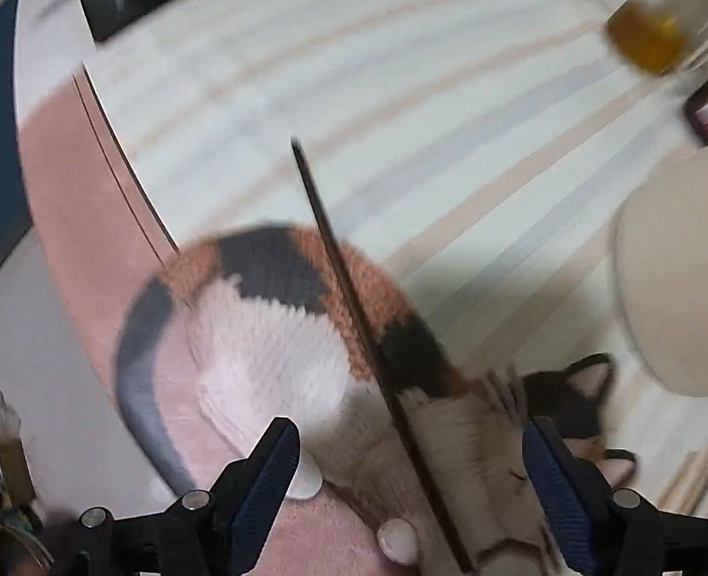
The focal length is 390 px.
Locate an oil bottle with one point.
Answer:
(657, 20)

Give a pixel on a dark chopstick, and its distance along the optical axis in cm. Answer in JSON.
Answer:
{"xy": [370, 346], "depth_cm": 17.4}

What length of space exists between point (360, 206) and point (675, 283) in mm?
175

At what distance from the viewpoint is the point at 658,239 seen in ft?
0.537

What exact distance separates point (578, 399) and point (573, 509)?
0.131 m

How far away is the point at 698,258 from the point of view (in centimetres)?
13.3

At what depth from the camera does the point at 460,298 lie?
0.595 feet

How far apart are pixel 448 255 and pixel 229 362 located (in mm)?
118

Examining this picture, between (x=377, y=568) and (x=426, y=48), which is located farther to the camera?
(x=426, y=48)

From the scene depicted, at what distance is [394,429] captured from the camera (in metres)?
0.166

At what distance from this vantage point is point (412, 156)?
0.650ft

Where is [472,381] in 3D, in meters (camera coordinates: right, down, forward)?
(0.056, 0.045, 0.172)

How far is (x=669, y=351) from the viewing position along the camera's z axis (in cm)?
16.0

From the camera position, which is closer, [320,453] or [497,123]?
[320,453]

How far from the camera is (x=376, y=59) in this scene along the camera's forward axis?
215 mm

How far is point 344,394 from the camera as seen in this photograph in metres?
0.168

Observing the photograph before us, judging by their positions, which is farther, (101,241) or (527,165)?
(527,165)

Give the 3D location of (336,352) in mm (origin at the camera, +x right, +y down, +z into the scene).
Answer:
(-8, 29, 172)

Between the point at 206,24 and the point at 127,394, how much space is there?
0.836 ft
